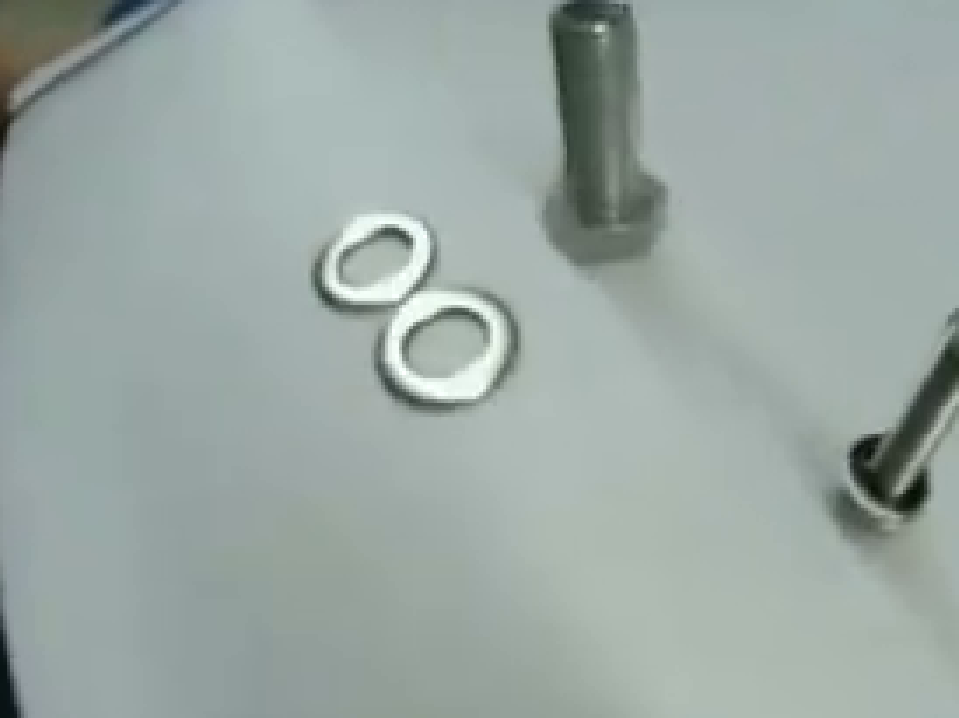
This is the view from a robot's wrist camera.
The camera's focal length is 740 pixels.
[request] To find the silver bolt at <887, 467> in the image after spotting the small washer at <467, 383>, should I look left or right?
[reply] Right.
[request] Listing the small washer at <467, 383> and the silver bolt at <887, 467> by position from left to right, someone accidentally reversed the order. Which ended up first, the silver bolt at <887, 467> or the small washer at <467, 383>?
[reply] The silver bolt.
